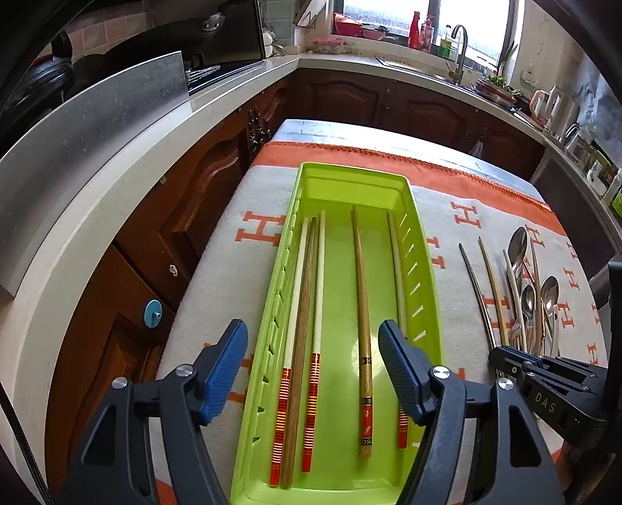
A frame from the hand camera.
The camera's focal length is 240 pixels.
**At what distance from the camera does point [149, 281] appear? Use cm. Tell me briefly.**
Looking through the camera, point [149, 281] is about 24.3 cm away.

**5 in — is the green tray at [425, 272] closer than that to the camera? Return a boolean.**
False

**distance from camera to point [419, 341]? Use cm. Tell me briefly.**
The camera sees point [419, 341] at a depth of 15.8 cm.

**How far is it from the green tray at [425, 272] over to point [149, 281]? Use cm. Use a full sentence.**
The estimated distance from point [149, 281] to the green tray at [425, 272] is 29.3 cm.

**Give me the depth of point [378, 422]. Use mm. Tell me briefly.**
The camera sees point [378, 422] at a depth of 140 mm.

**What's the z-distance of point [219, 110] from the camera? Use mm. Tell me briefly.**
Point [219, 110] lies at roughly 276 mm from the camera.

